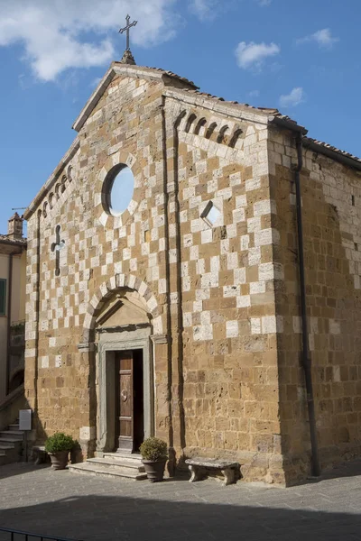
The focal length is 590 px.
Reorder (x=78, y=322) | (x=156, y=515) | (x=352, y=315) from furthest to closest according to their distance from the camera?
(x=78, y=322), (x=352, y=315), (x=156, y=515)

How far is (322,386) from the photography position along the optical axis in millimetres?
9508

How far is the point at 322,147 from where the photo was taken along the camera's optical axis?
33.3 feet

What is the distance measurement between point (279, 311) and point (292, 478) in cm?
239

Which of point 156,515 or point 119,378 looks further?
point 119,378

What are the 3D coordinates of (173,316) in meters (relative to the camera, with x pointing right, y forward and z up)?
(-0.12, 10.28, -0.79)

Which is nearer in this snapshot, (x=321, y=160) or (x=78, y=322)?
(x=321, y=160)

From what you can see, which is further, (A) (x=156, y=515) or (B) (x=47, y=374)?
(B) (x=47, y=374)

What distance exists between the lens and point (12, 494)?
31.8 feet

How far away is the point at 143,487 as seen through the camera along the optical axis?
30.6ft

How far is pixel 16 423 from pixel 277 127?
392 inches

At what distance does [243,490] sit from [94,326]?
16.4 feet

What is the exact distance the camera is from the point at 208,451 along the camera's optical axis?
947 centimetres

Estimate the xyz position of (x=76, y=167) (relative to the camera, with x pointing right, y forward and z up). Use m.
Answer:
(-2.36, 13.38, 2.34)

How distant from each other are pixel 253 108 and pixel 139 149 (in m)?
2.99

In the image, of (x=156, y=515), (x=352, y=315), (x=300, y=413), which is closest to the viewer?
(x=156, y=515)

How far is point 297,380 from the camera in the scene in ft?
29.5

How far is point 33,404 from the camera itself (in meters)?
13.5

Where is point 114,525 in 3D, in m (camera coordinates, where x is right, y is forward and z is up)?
(-0.79, 7.07, -3.05)

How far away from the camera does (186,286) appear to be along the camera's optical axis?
1019cm

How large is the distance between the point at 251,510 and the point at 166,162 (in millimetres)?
6278

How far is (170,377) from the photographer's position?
10227 mm

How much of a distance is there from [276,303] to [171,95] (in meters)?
4.67
